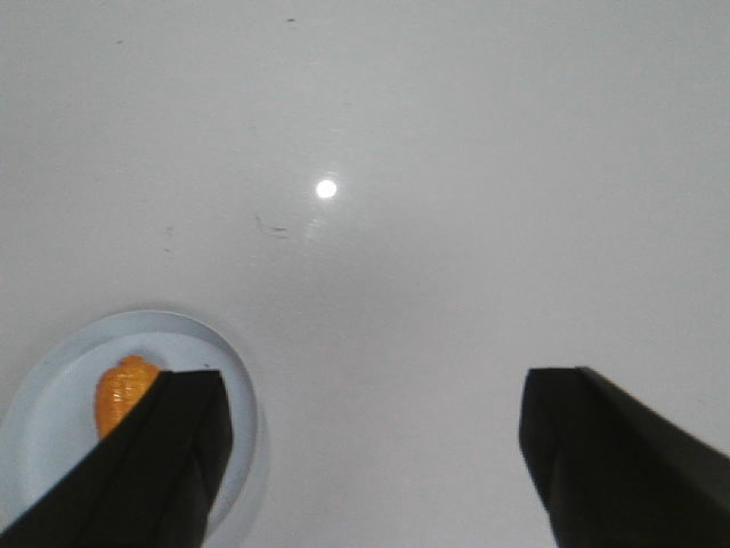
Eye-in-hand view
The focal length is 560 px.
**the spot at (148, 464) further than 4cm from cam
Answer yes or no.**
yes

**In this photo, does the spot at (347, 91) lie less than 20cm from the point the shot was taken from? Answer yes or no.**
no

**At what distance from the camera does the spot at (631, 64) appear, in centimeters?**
51.7cm

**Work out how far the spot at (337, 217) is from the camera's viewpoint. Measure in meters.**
0.468m

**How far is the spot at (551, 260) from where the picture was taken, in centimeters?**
45.0cm

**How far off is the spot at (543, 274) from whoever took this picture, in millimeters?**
446mm

